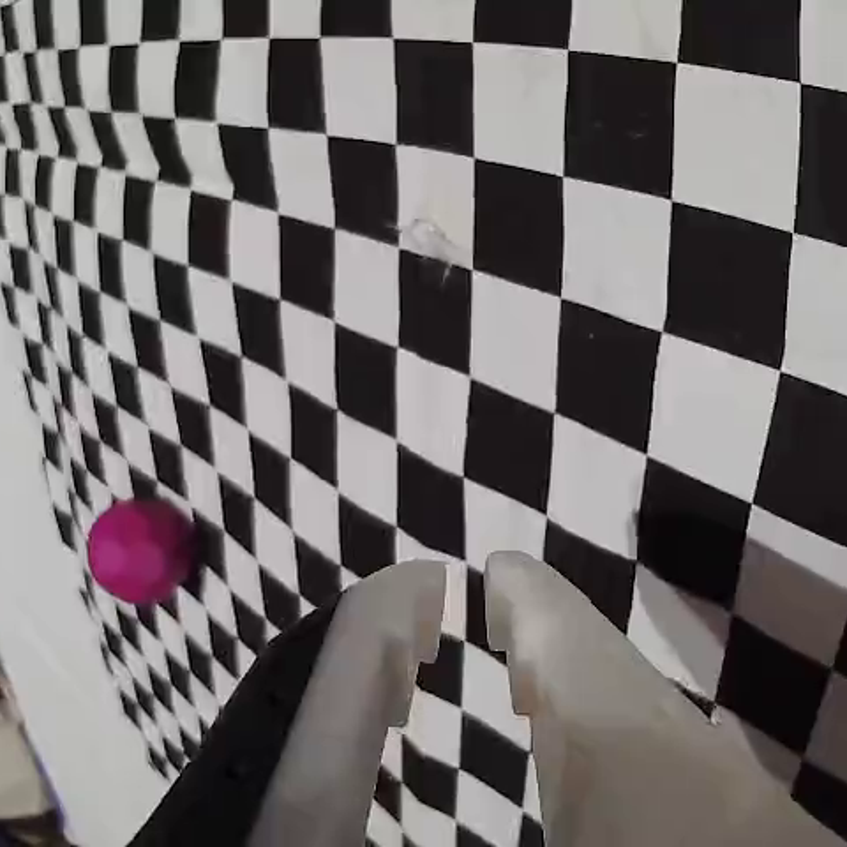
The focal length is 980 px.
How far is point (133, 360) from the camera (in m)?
0.287
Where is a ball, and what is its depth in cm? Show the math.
Position in the image: (138, 546)
Opposite edges: (142, 500), (142, 606)
Size in the image = 606 − 500 = 106 px
Physical size ≈ 3.3 cm
Distance from the camera = focal length × physical size ÷ size in the image = 980 × 3.3 ÷ 106 = 30.5 cm
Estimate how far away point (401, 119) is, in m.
0.167
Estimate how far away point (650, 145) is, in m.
0.129
